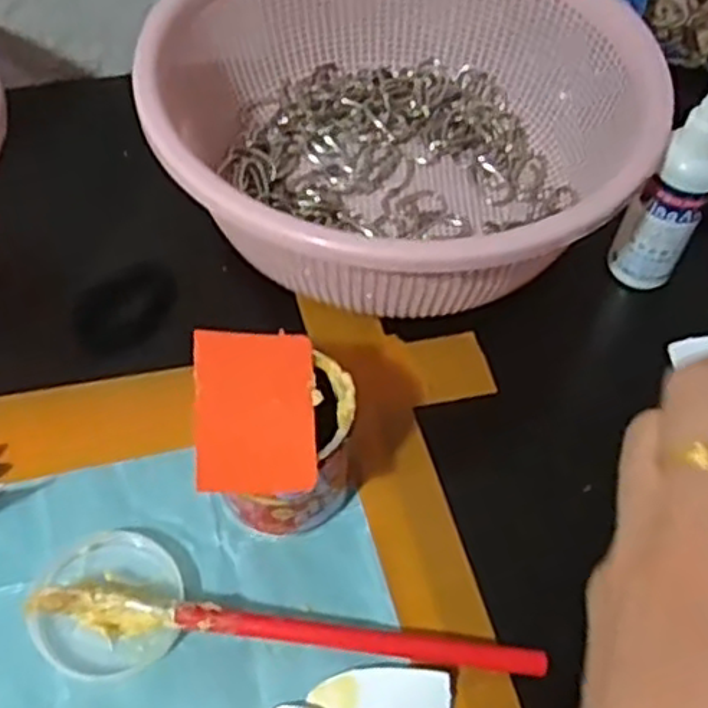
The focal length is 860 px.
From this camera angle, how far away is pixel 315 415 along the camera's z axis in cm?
36.9

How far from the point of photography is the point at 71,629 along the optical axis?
1.226 ft

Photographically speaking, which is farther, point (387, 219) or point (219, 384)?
point (387, 219)

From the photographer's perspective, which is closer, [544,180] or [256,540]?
[256,540]

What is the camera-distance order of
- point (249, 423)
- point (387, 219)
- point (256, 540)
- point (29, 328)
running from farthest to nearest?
point (387, 219), point (29, 328), point (256, 540), point (249, 423)

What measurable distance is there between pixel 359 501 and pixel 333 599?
0.173 ft

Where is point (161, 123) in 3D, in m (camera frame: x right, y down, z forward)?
(-0.096, -0.114, 0.433)

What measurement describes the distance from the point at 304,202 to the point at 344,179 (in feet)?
0.128

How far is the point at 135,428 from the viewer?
446 millimetres

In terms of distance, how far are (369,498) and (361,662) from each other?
8.4cm

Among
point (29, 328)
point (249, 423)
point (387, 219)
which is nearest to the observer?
point (249, 423)

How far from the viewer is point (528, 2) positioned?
548 mm

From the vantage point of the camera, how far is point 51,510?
1.357 feet

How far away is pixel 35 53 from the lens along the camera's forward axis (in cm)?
59.0

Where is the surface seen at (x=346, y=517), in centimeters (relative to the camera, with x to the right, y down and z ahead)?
(-0.4, 8.1, 41.6)

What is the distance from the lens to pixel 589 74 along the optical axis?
1.772ft

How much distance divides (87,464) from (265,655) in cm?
13.6

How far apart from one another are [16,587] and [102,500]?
5.6cm

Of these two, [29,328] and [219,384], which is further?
[29,328]

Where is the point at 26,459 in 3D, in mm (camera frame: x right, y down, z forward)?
(-165, 54, 430)

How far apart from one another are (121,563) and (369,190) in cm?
28.0

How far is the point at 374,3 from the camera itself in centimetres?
59.0

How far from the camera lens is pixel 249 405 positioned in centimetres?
36.7
